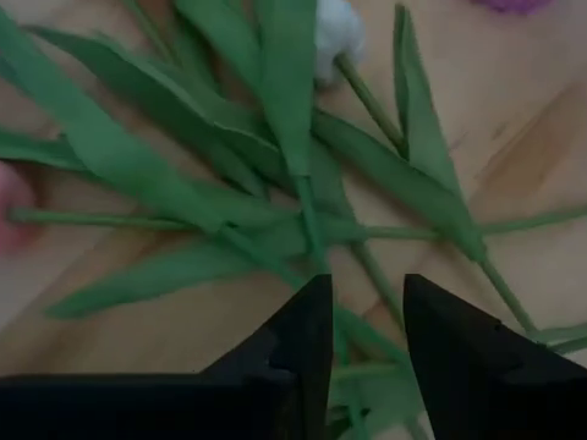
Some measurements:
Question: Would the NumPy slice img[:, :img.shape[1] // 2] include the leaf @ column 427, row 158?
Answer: No.

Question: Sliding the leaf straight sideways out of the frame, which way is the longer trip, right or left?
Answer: Left.

